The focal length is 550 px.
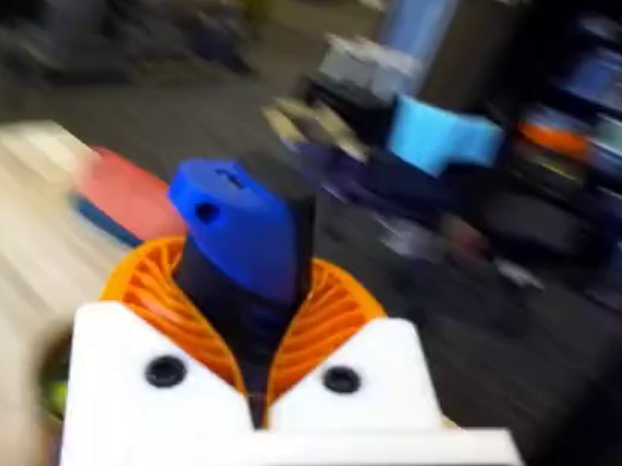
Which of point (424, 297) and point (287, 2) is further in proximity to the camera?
point (287, 2)

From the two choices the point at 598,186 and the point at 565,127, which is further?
the point at 565,127

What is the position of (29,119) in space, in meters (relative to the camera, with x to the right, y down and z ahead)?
(-1.735, -0.700, 3.227)

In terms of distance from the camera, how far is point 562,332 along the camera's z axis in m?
2.741

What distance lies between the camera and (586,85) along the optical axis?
355.6 centimetres

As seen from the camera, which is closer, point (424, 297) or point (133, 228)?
point (133, 228)

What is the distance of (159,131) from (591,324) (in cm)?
274.3

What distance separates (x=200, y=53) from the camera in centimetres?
521.2

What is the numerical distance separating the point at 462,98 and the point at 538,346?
3.918 feet

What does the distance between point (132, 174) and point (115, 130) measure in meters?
2.947

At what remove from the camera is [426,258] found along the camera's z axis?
111.67 inches

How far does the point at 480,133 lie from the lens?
6.586 ft

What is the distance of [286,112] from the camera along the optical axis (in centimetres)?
361.2

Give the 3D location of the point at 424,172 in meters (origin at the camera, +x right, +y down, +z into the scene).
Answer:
(0.418, -0.226, 2.115)

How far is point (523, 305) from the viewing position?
2850mm

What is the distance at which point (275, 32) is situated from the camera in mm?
6669

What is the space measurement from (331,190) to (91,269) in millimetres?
2618

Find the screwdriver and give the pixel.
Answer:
[242,234]
